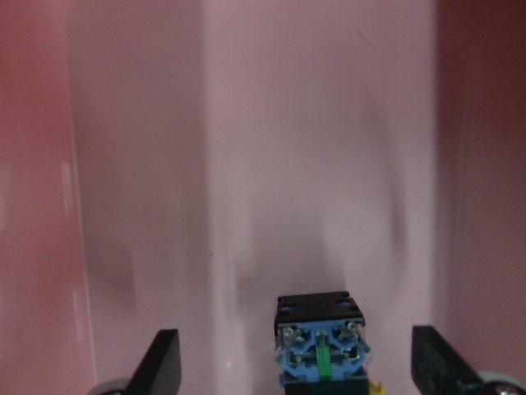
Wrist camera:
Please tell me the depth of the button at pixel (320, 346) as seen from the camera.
14.3 cm

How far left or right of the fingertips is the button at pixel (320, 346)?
0.9 cm right

